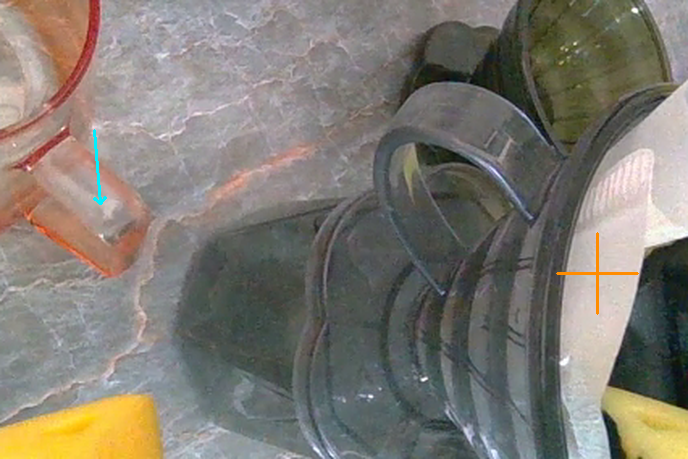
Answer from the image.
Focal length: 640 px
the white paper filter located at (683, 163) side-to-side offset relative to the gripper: Right by 48 millimetres
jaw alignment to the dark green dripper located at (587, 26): Right by 106 millimetres / up by 11 millimetres
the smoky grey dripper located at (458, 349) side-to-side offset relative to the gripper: Right by 19 millimetres
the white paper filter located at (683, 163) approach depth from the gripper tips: 18 millimetres
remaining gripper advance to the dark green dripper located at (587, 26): 236 millimetres
